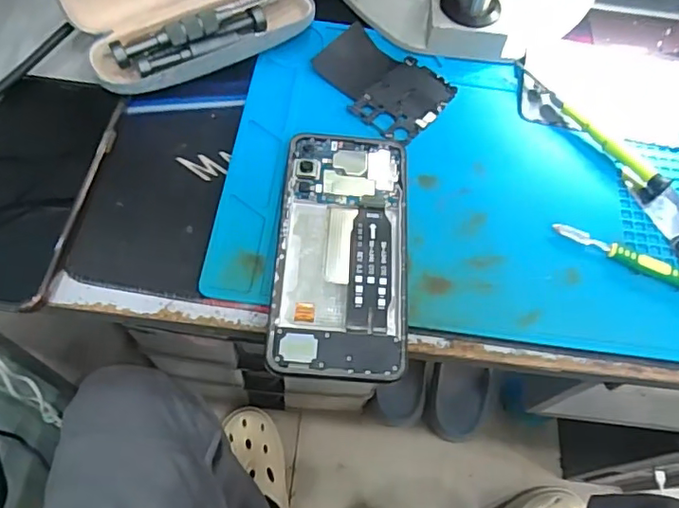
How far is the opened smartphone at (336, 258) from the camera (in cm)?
33.3
